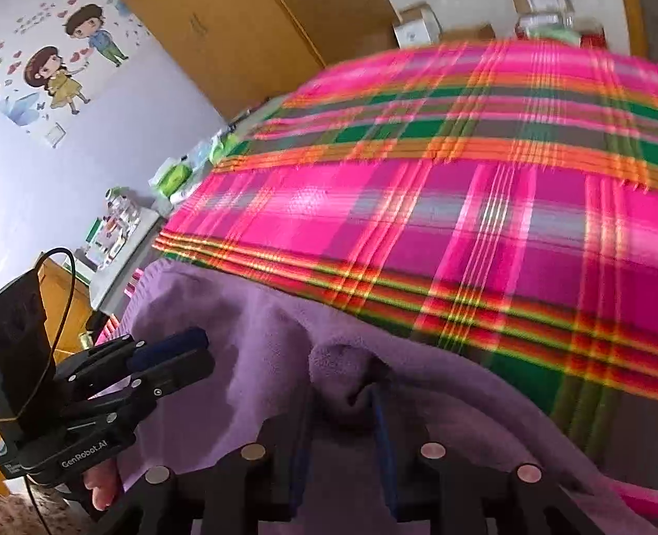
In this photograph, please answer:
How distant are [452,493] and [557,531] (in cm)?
2.9

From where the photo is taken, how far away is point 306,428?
0.09 meters

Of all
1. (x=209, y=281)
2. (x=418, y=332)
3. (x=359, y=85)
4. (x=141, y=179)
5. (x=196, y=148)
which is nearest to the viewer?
(x=418, y=332)

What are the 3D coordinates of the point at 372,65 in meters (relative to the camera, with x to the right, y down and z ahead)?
(0.064, -0.325, 0.434)

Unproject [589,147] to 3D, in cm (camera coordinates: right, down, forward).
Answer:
(18.0, -9.3, 15.8)

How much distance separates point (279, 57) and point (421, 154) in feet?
3.29

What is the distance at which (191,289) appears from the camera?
0.23 metres

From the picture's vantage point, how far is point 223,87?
126.1 cm

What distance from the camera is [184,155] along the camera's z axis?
4.744 ft

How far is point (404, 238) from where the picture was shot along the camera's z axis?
19.1cm

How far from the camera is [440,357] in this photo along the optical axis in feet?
0.38

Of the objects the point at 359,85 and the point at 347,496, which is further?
the point at 359,85

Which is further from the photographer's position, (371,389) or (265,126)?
(265,126)

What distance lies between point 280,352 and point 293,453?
0.268 feet

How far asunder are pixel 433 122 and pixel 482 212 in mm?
129

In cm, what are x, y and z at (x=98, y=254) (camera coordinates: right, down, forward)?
(-93.4, -8.2, 105.0)

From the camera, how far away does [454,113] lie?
25.0cm

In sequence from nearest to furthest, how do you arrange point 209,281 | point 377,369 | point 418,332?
point 377,369 → point 418,332 → point 209,281

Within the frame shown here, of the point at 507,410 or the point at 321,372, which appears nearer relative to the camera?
the point at 507,410

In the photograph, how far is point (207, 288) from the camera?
22.7cm

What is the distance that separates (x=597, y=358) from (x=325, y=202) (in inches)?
8.48

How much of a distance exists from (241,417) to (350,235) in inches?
5.27

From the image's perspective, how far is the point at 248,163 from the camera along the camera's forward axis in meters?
0.40
